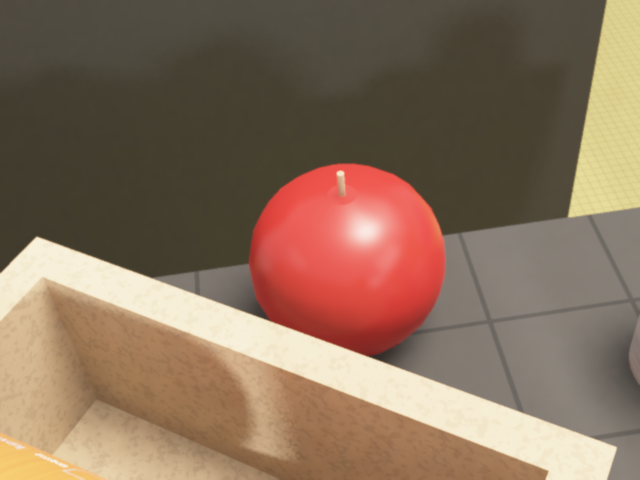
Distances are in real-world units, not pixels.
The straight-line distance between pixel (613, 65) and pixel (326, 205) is 1.694 m.
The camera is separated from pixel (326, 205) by 0.316 m.
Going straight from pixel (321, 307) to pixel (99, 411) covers 0.101 m.
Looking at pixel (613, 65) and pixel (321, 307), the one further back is pixel (613, 65).
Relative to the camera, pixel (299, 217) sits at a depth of 0.316 m.
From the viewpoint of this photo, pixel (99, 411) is 0.341 m away.
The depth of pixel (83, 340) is 0.313 m.
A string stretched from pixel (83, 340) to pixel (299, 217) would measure 0.088 m.
